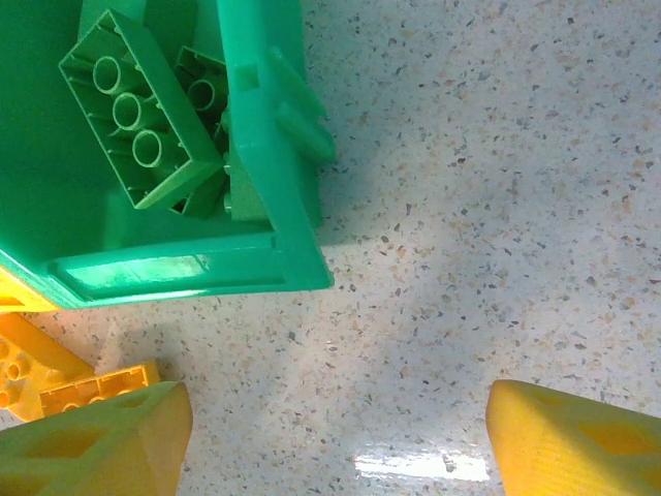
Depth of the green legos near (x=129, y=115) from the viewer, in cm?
15
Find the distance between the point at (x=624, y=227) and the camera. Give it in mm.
144
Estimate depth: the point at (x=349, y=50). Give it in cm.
17
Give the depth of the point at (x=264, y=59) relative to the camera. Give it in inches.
4
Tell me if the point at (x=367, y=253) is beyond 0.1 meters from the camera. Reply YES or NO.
YES
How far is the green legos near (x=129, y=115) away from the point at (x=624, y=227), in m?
0.19
